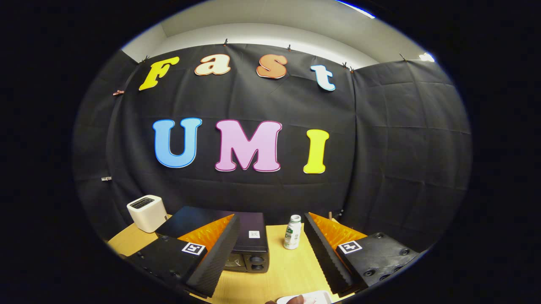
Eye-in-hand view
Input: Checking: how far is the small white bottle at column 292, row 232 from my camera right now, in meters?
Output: 0.426 meters.
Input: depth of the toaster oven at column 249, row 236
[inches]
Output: 12.4 inches.
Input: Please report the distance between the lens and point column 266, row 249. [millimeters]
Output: 267 millimeters.
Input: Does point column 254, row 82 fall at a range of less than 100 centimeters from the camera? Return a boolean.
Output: True
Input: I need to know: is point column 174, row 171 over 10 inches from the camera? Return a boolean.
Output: True
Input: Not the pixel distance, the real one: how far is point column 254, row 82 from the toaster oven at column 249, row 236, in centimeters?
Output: 87.5 centimeters.
